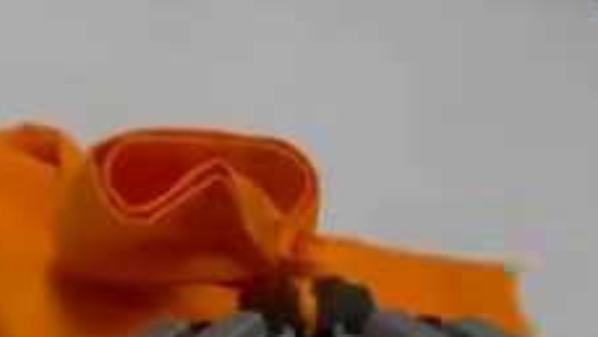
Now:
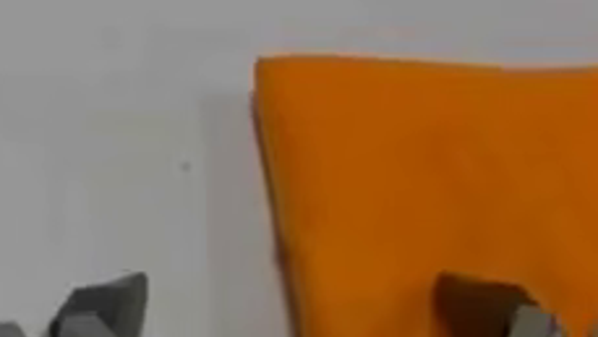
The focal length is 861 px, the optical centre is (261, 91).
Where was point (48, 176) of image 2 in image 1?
out of view
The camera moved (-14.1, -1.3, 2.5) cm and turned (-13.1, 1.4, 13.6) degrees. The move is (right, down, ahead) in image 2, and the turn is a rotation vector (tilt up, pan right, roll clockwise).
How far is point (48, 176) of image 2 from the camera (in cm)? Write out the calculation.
In image 1: out of view, so can't triangulate
Estimated depth ~ 24.5 cm
